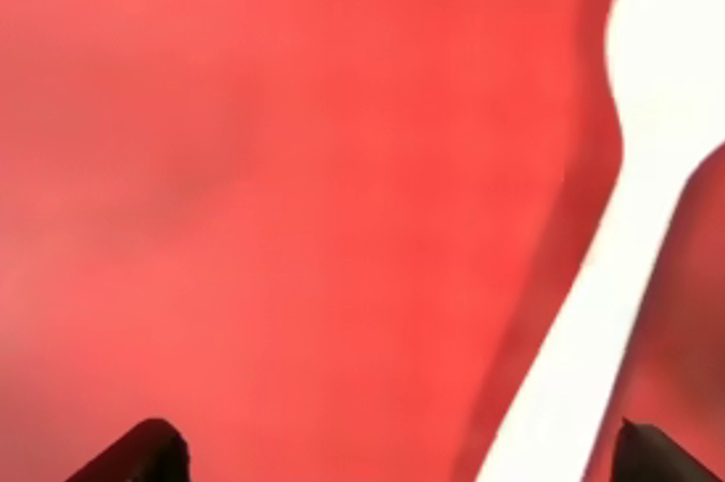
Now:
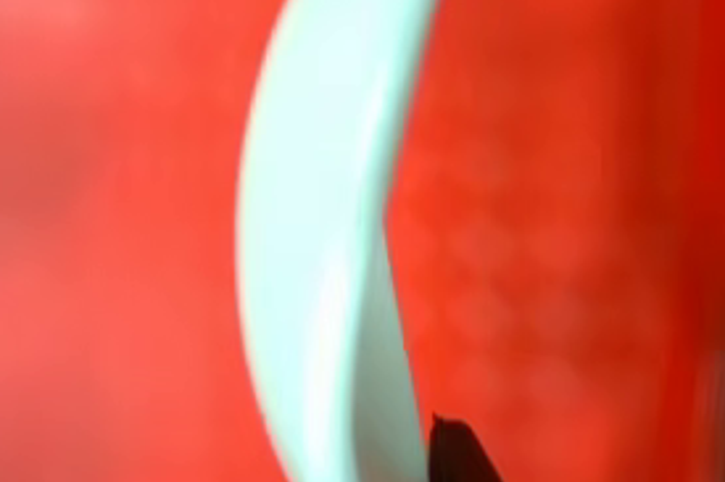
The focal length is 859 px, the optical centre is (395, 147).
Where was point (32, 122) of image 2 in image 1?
[156, 79]
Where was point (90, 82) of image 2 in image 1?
[221, 40]
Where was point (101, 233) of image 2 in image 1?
[221, 200]
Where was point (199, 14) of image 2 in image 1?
out of view
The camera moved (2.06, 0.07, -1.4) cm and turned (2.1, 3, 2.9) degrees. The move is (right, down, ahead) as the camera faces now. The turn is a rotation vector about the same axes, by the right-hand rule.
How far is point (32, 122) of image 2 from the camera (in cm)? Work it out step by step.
Match in image 1: (156, 79)
Lens distortion: small
Corrected for the turn = (156, 79) rotated by (-2.1, -3, -2.9) degrees = (105, 123)
Disparity in x = 105 - 32 = 73 px
Pixels from centre = 105 - 395 = -290 px
Depth = (focal length * move right - pixels from centre * move ahead) / disparity = (859 * 2.06 - (-290) * (-1.4)) / 73 = (1769.54 - 406) / 73 = 1363.54 / 73 = 18.7 cm
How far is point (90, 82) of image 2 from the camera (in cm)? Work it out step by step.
Match in image 1: (221, 40)
Lens distortion: small
Corrected for the turn = (221, 40) rotated by (-2.1, -3, -2.9) degrees = (170, 81)
Disparity in x = 170 - 90 = 80 px
Pixels from centre = 170 - 395 = -225 px
Depth = (focal length * move right - pixels from centre * move ahead) / disparity = (859 * 2.06 - (-225) * (-1.4)) / 80 = (1769.54 - 315) / 80 = 1454.54 / 80 = 18.2 cm
